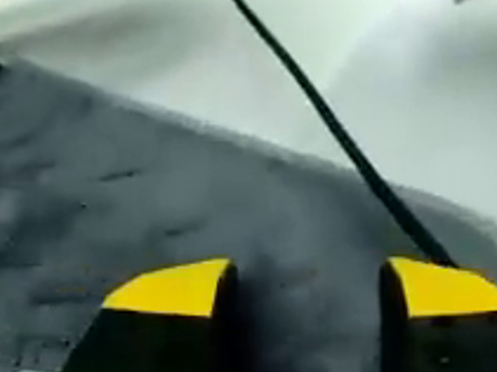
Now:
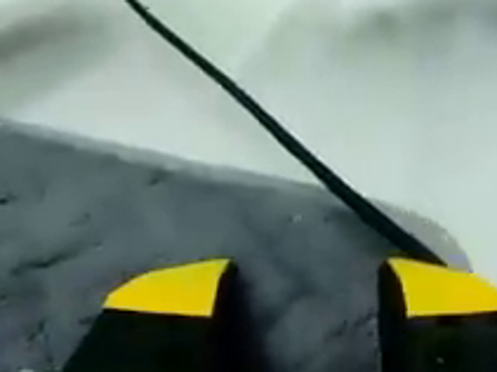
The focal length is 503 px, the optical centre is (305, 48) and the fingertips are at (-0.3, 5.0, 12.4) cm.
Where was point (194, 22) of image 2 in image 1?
[278, 14]
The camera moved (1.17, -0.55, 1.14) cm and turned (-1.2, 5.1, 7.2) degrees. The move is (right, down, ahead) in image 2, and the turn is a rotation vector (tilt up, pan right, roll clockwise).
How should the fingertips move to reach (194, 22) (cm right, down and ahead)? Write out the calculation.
Same point in image 1: (278, 14)
Lens distortion: too large to triangulate
Estimated depth ≈ 27.8 cm
Right of the camera = (x - centre x) * depth / focal length = (194 - 305) * 27.8 / 503 = -6.1 cm
Down from the camera = (y - centre y) * depth / focal length = (22 - 48) * 27.8 / 503 = -1.4 cm
From the fingertips = (right, down, depth) - fingertips = (-6.1, -1.4, 27.8) - (-0.3, 5.0, 12.4) = (-5.8, -6.4, 15.4) cm
If I closed now, would that point be between the fingertips? no
